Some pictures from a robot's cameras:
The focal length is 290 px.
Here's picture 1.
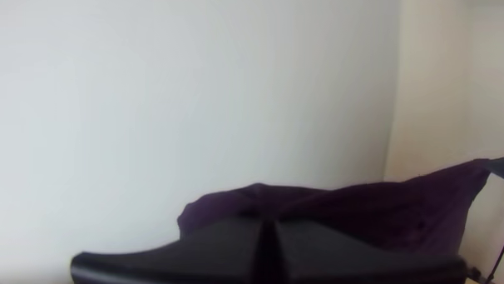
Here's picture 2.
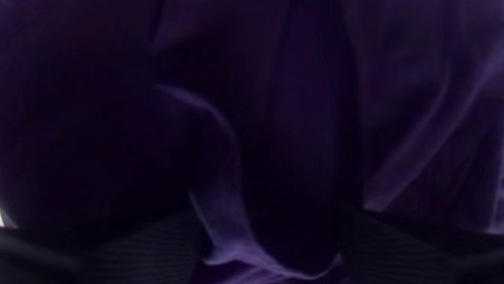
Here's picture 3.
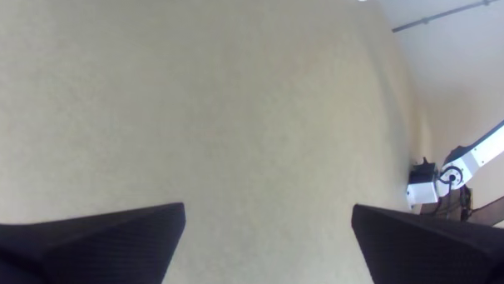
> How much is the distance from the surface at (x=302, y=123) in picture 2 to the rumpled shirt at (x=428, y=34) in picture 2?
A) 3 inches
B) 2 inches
A) 3 inches
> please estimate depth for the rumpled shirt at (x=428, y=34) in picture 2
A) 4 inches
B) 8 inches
A) 4 inches
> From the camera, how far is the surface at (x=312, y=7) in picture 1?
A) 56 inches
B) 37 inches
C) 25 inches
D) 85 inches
B) 37 inches
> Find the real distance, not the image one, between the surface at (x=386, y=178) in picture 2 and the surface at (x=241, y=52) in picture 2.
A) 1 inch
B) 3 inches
B) 3 inches
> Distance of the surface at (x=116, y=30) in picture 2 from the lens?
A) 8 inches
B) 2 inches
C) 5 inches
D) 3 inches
D) 3 inches
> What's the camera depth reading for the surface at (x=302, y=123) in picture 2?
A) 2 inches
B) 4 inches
B) 4 inches
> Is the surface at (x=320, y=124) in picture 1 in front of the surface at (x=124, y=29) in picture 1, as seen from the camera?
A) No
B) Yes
A) No
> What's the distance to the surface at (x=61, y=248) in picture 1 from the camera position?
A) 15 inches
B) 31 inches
B) 31 inches
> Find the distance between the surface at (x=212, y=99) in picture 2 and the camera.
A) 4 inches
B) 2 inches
A) 4 inches
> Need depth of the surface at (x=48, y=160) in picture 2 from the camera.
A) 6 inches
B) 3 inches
B) 3 inches
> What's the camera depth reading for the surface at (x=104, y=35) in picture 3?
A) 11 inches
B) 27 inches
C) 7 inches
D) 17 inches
C) 7 inches
